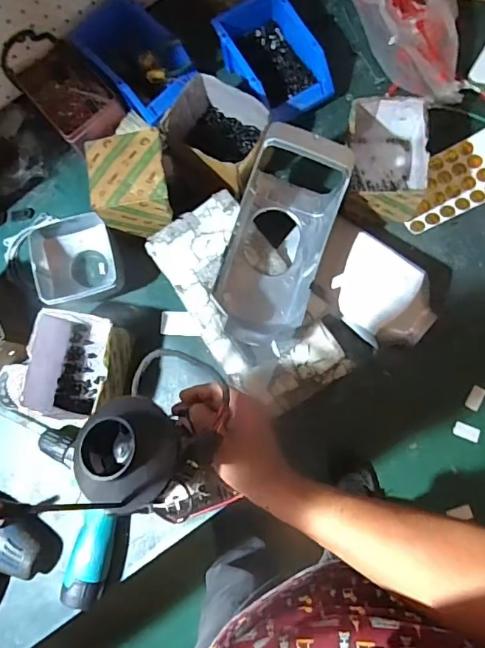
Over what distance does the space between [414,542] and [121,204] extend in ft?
1.66

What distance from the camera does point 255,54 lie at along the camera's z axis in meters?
0.76

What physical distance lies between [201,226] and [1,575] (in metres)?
0.57

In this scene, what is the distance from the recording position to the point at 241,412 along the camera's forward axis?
1.576ft

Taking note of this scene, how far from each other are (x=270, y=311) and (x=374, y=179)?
10.80 inches

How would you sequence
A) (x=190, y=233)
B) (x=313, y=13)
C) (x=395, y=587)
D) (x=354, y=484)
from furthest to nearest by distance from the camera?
1. (x=354, y=484)
2. (x=313, y=13)
3. (x=190, y=233)
4. (x=395, y=587)

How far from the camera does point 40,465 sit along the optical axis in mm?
709

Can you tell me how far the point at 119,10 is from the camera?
0.75m

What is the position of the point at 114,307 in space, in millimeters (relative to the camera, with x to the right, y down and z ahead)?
(-196, -25, 722)

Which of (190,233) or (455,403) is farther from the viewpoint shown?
(455,403)

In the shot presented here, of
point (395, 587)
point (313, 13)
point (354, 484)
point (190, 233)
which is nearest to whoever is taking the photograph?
point (395, 587)

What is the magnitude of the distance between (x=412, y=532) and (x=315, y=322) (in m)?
0.31

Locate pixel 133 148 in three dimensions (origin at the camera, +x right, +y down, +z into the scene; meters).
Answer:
(-0.144, -0.231, 0.622)

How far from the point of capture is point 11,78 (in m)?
0.76

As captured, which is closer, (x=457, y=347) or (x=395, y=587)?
(x=395, y=587)

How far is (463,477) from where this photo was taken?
1322mm

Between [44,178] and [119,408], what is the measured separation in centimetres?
51.9

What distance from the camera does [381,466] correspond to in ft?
4.31

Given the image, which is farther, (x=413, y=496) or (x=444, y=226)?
(x=413, y=496)

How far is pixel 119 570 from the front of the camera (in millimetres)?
670

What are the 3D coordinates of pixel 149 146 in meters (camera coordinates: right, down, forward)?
(-0.122, -0.232, 0.617)

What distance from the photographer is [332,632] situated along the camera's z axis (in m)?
0.33

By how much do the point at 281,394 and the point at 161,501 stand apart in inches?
8.38
